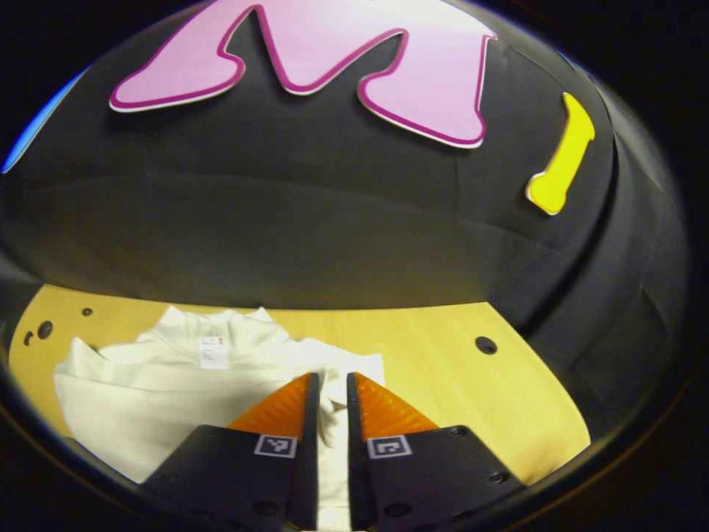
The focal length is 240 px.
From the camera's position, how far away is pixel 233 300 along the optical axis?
1.002ft

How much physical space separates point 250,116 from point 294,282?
0.23m

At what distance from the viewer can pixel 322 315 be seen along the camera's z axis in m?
0.38

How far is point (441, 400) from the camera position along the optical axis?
0.26 meters

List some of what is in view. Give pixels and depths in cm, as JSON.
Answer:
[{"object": "light wooden counter", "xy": [454, 369], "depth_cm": 31.0}, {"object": "garment", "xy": [173, 384], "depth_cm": 18.4}, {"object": "small white tag", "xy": [213, 352], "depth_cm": 25.4}]

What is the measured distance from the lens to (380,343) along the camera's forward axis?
34.9 cm

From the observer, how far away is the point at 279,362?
0.884 feet

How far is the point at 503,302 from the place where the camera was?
0.52 meters

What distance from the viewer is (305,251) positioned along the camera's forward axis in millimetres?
267

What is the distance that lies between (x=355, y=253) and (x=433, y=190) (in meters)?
0.13

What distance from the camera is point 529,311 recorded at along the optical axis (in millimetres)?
555

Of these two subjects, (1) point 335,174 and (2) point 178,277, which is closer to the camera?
(1) point 335,174

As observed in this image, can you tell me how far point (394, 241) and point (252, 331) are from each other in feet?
0.78

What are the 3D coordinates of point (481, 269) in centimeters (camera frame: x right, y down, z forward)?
(23.5, 0.6, 39.1)

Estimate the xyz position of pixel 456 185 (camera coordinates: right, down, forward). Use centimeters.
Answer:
(12.2, -10.9, 24.9)

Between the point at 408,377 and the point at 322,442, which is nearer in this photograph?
the point at 322,442

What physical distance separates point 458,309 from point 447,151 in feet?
1.24
